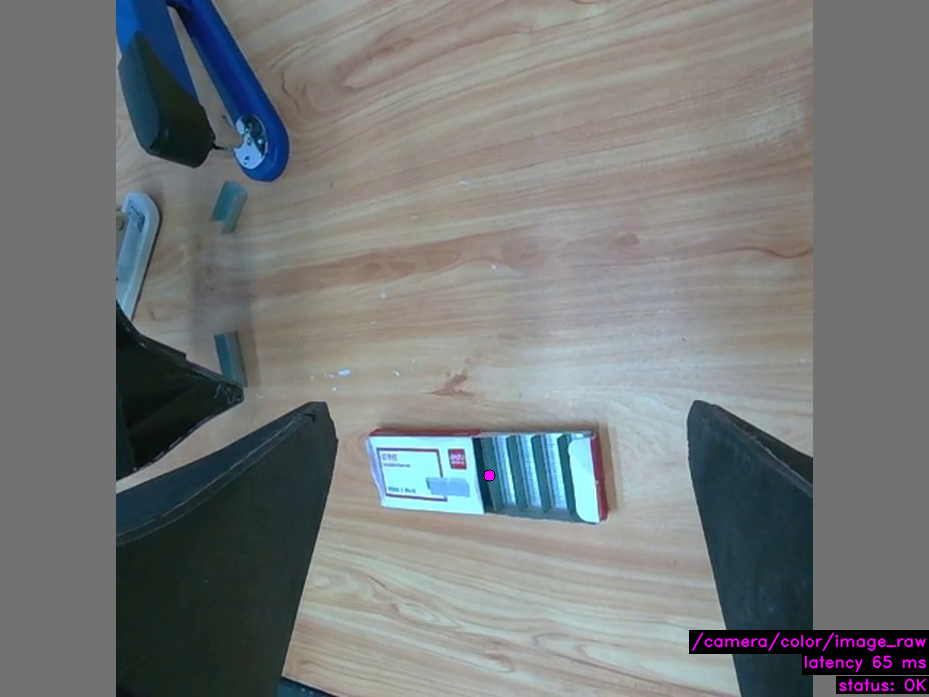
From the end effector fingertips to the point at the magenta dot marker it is 15.3 cm.
